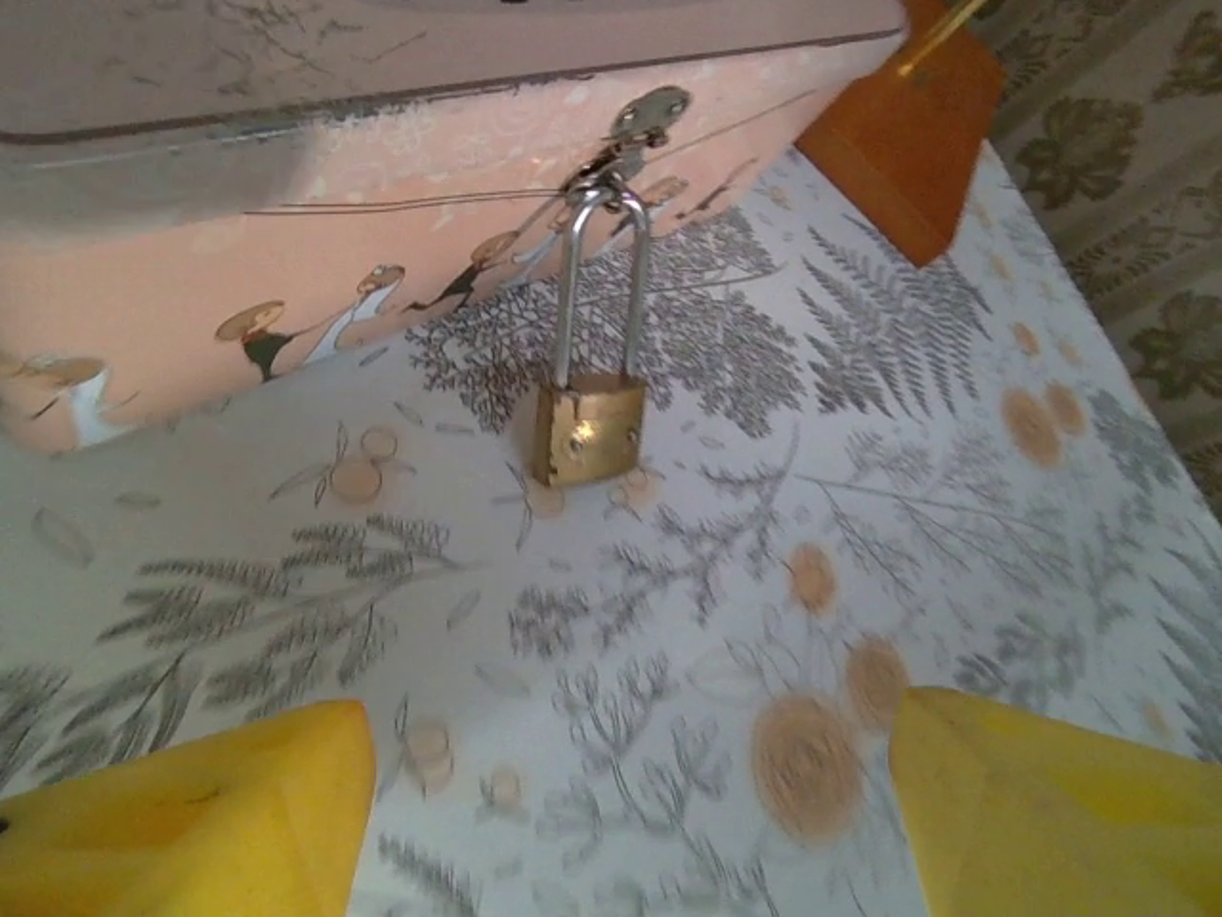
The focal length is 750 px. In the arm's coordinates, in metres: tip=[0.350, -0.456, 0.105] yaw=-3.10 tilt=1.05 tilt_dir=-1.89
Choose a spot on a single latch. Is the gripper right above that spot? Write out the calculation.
Single latch: at (650, 115)
Spot straight below the gripper: (428, 784)
Offset right in the picture ≈ 0.006 m
Offset up in the picture ≈ 0.123 m
Picture right, in the arm's axes = (cos(yaw), sin(yaw)) = (cos(-3.10), sin(-3.10)) = (-0.999, -0.042)
Picture up, in the arm's axes = (-sin(yaw), cos(yaw)) = (0.042, -0.999)
Move = offset right × picture right + offset up × picture up = 0.006 × (-0.999, -0.042) + 0.123 × (0.042, -0.999) = (-0.001, -0.123) m
Goal = tip + move = (0.350, -0.456) + (-0.001, -0.123) = (0.349, -0.579) m
Distance to move = √((-0.001)² + (-0.123)²) = 0.123 m
Lined up (within 0.02 m)? 0.123 ≥ 0.02, so no
